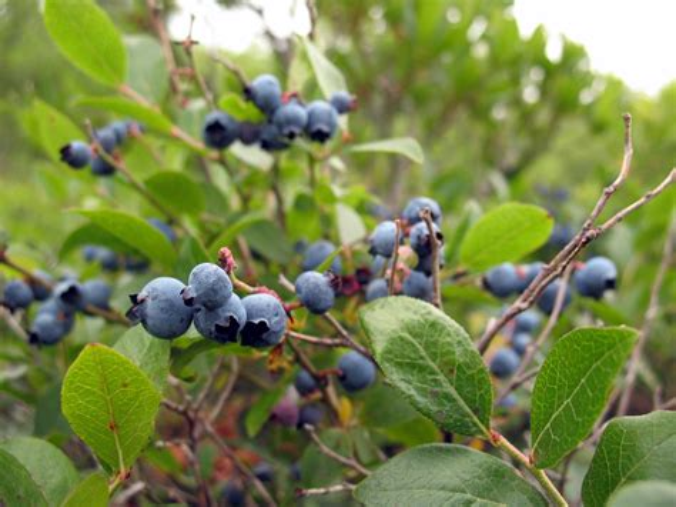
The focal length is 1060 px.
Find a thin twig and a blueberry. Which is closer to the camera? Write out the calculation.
Thin twig: at (334, 453), depth ≈ 23.1 cm
Blueberry: at (161, 309), depth ≈ 18.5 cm
Compare the depths: 18.5 < 23.1
Closer to the camera: blueberry
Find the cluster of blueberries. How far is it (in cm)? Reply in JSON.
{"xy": [277, 117], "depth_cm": 24.4}
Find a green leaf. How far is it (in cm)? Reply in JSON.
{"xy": [575, 389], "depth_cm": 17.6}
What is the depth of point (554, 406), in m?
0.180
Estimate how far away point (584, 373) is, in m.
0.175
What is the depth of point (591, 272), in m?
0.261
